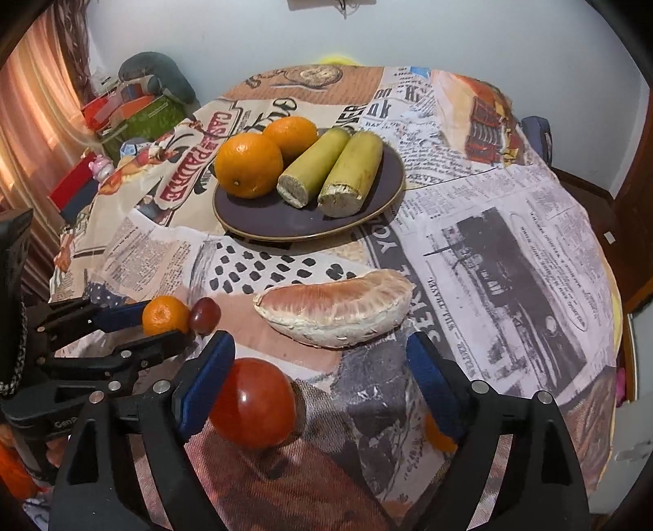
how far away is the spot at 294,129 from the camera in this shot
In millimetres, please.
231 millimetres
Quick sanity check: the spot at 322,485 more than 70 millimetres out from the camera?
yes
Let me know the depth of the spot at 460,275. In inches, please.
6.8 inches
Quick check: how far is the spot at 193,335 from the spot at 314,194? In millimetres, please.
153 millimetres
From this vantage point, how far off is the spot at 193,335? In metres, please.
0.164 metres
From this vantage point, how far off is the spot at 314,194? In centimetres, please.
21.6 centimetres
